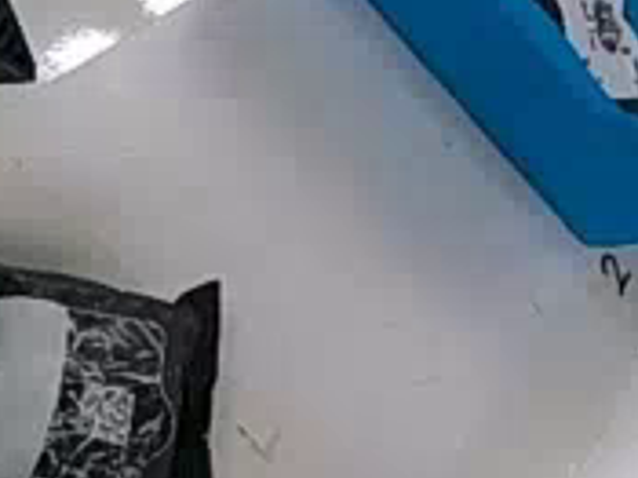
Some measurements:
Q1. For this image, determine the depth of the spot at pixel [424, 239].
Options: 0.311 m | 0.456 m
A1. 0.311 m

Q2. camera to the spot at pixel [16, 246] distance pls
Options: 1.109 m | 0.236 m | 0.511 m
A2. 0.236 m

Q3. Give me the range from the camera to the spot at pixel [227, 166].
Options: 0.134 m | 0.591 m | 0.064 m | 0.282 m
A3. 0.282 m

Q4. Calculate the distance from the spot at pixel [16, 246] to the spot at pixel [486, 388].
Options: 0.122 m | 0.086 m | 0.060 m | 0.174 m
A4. 0.174 m

